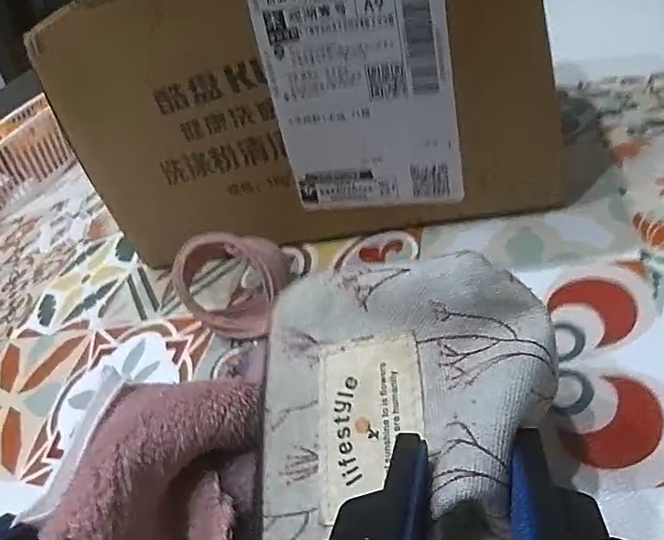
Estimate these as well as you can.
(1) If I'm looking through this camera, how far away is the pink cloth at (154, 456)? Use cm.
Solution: Approximately 13.8 cm
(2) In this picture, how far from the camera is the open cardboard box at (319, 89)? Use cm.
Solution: Approximately 21.9 cm
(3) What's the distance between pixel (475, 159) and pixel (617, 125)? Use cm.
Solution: Approximately 11.4 cm
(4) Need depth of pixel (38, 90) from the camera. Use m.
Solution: Approximately 0.830 m
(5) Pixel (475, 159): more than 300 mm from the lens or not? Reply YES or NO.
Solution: NO
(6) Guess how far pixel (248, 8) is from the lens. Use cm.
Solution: Approximately 20.1 cm
